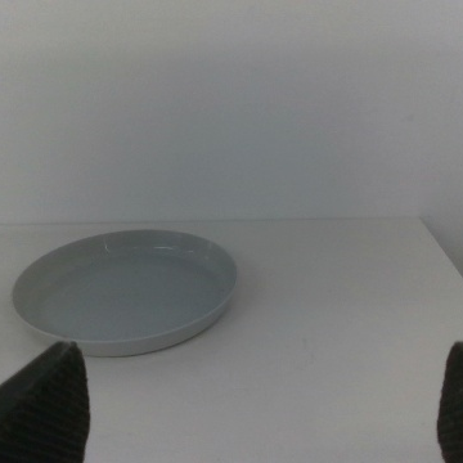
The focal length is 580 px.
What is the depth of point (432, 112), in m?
0.604
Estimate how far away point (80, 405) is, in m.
0.113
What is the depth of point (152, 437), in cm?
35.3
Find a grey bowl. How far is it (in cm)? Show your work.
Position in the image: (129, 290)
Opposite edges: (15, 305), (236, 281)
Size in pixels = sqrt((236 - 15)^2 + (305 - 281)^2) = 222 px
Real size ≈ 18.3 cm
Distance from the camera = focal length * real size / size in pixels = 580 * 18.3 / 222 = 47.8 cm
